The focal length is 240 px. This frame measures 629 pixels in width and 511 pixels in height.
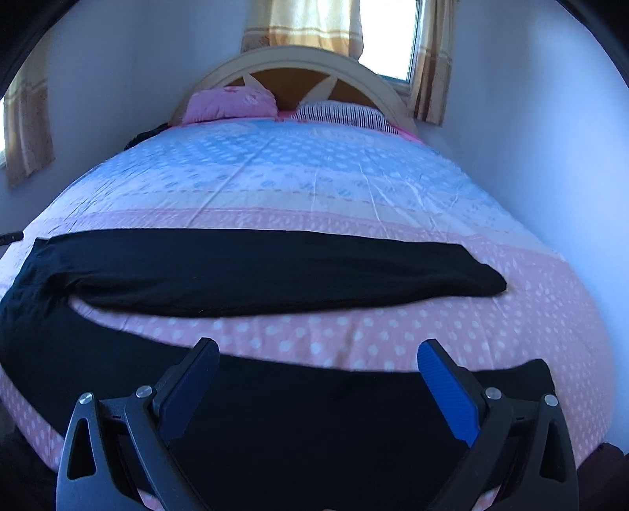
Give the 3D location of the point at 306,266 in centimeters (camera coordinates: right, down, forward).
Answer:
(-1.1, -0.5, 26.5)

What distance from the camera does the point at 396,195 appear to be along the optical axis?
46.0 centimetres

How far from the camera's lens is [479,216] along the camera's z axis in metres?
0.459

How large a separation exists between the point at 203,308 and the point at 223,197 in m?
0.256

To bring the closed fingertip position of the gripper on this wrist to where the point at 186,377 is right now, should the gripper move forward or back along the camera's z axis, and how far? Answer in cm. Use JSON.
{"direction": "back", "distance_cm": 5.4}

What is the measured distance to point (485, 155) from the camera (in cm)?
139.1

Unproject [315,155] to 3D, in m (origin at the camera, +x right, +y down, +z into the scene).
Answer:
(-0.006, -0.318, 0.613)

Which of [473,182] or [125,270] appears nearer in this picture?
[125,270]

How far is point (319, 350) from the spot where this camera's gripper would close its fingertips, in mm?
64

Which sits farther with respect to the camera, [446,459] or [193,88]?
[193,88]

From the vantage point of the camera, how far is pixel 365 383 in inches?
6.53

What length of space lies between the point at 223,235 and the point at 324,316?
0.182 metres

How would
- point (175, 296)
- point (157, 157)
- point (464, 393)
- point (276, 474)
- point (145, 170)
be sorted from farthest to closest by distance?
1. point (157, 157)
2. point (145, 170)
3. point (175, 296)
4. point (276, 474)
5. point (464, 393)

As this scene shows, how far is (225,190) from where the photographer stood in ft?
1.364

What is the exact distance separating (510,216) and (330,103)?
4.077 feet

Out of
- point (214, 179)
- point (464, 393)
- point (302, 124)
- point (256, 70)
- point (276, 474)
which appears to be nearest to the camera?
point (464, 393)

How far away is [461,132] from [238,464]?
218.3cm

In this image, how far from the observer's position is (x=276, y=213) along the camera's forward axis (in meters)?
0.358

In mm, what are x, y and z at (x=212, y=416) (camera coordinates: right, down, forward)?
(-75, 103, 138)

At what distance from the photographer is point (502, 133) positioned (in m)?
1.148

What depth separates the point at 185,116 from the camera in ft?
3.568

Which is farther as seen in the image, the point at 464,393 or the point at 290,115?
the point at 290,115

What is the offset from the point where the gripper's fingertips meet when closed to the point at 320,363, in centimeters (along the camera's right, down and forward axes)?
(0.1, 3.5, 5.0)

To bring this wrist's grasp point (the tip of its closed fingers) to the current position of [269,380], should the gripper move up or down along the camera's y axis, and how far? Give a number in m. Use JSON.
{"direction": "down", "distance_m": 0.044}

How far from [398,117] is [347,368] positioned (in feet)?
5.995

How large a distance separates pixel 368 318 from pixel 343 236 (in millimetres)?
136

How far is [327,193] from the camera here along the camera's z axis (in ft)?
1.409
